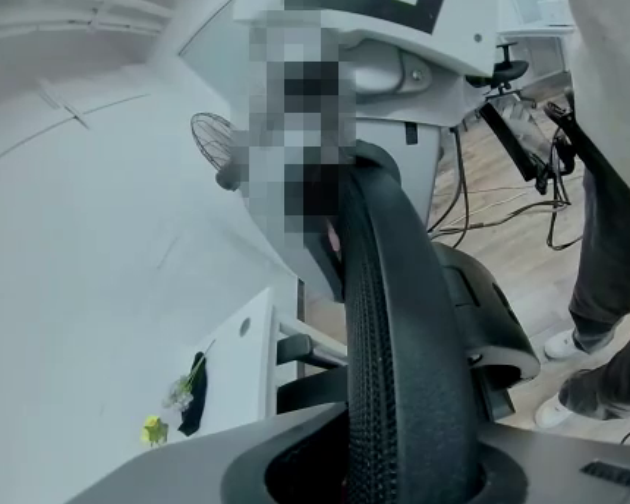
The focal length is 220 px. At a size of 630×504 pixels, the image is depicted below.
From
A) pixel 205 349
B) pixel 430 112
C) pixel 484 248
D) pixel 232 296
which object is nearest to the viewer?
pixel 430 112

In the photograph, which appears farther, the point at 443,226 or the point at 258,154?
the point at 443,226

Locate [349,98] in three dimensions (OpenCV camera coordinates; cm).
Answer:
(1.5, -8.7, 11.6)

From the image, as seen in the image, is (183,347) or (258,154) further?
(183,347)

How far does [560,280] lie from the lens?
0.736m

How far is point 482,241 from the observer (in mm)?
1240

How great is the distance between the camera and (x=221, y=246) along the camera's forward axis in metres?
1.757

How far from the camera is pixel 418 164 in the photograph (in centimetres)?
12.5

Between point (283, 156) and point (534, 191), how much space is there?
1890 millimetres

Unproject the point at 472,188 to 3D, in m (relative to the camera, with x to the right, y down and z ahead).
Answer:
(1.274, -0.595, 1.565)

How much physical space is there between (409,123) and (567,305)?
1361mm

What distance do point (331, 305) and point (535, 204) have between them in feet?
5.854

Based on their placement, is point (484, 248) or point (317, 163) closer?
point (317, 163)

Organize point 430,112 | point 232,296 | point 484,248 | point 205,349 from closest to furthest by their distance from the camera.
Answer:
point 430,112
point 205,349
point 484,248
point 232,296

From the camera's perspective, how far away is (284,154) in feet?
0.432

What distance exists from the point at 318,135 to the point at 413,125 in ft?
0.183

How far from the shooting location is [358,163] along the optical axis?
0.438ft

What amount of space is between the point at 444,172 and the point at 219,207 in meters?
2.099

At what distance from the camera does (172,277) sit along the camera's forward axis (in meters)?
1.296

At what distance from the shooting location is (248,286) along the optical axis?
1734 millimetres

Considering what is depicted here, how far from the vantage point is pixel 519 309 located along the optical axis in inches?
33.34

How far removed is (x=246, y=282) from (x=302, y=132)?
173.5 cm

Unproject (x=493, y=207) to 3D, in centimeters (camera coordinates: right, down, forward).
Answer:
(127.5, -39.1, 131.7)
